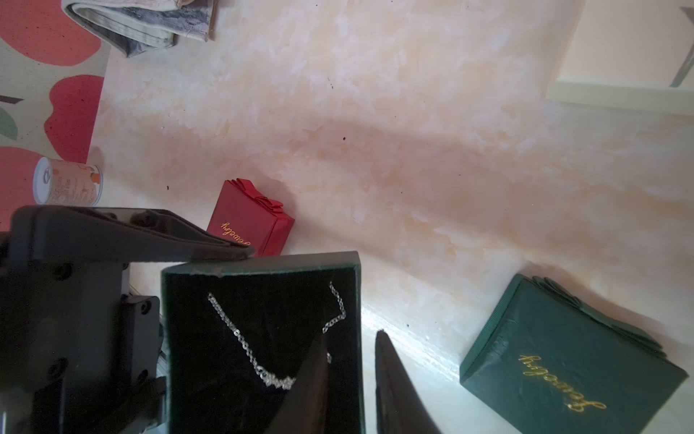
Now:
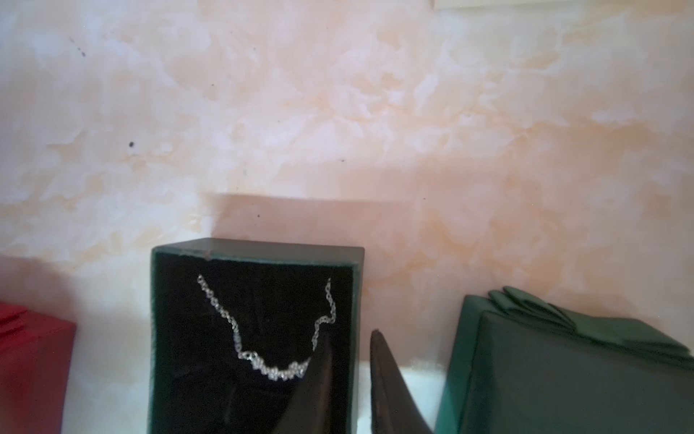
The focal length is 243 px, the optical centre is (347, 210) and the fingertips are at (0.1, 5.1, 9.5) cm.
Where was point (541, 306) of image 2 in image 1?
[564, 291]
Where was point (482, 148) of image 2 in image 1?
[554, 190]
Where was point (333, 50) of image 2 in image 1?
[471, 110]
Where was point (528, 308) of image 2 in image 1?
[554, 288]
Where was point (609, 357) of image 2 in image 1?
[600, 331]
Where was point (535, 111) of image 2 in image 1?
[600, 176]
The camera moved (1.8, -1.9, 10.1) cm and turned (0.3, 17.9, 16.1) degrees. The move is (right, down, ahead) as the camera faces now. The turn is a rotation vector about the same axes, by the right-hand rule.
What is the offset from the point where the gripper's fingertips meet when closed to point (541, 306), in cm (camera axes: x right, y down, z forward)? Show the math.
Same point in image 1: (564, 291)
Lens distortion: small
Corrected for the turn = (564, 291) rotated by (-0.3, -17.9, -16.1) degrees = (466, 235)
Shift in x = 466 - 541 = -75 px
Pixels from centre = 466 - 347 = 119 px
Depth = (focal length × move right - pixels from centre × move ahead) / shift = (243 × 1.8 - 119 × 10.1) / (-75) = (437.4 - 1201.9) / (-75) = -764.5 / (-75) = 10.2 cm
Right of the camera ≈ 8.1 cm
Down from the camera ≈ 3.8 cm
Offset = (right, down, depth) - fingertips = (8.1, 3.8, 10.2) - (0.1, 5.1, 9.5) = (8.0, -1.3, 0.7) cm
Is that point where the fingertips would close? no
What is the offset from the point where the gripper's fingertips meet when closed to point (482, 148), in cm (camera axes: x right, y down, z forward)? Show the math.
Same point in image 1: (554, 190)
Lens distortion: small
Corrected for the turn = (554, 190) rotated by (-0.3, -17.9, -16.1) degrees = (438, 157)
Shift in x = 438 - 482 = -44 px
Pixels from centre = 438 - 347 = 91 px
Depth = (focal length × move right - pixels from centre × move ahead) / shift = (243 × 1.8 - 91 × 10.1) / (-44) = (437.4 - 919.1) / (-44) = -481.7 / (-44) = 10.9 cm
Right of the camera ≈ 6.0 cm
Down from the camera ≈ -2.6 cm
Offset = (right, down, depth) - fingertips = (6.0, -2.6, 10.9) - (0.1, 5.1, 9.5) = (5.9, -7.7, 1.4) cm
Is that point where the fingertips would close? no
